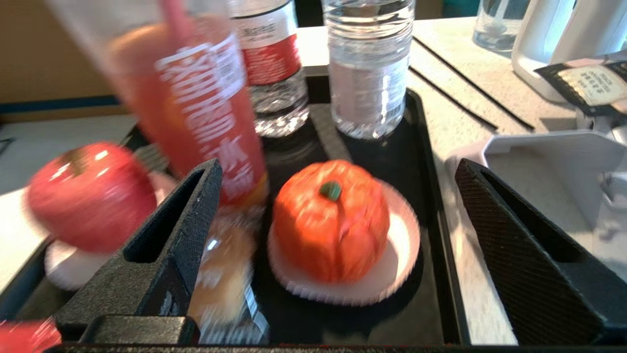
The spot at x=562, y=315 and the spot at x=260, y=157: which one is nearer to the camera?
the spot at x=562, y=315
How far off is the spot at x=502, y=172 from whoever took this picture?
243 millimeters
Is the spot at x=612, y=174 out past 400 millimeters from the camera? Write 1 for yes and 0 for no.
0
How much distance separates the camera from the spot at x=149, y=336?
57 millimeters
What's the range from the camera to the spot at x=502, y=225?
90 millimeters
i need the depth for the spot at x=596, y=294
64 millimeters
